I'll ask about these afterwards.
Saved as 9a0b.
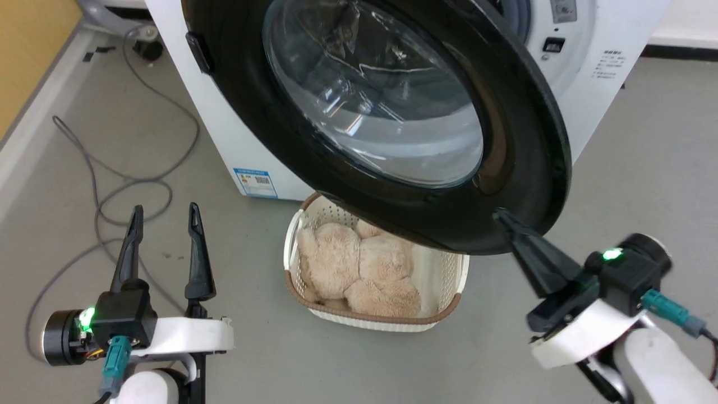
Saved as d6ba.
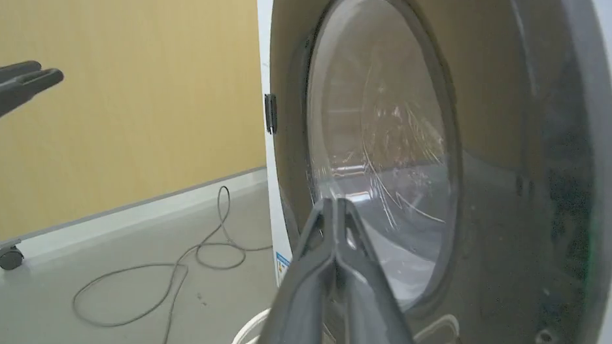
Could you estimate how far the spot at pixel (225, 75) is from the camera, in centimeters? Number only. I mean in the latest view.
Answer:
111.5
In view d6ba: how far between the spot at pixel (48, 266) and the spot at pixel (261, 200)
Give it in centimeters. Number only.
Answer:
65.4
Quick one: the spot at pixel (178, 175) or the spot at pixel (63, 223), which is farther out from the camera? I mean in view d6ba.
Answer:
spot at pixel (178, 175)
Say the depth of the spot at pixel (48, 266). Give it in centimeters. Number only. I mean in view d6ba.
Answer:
90.4
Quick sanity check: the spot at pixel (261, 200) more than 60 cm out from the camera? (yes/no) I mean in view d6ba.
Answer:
Yes
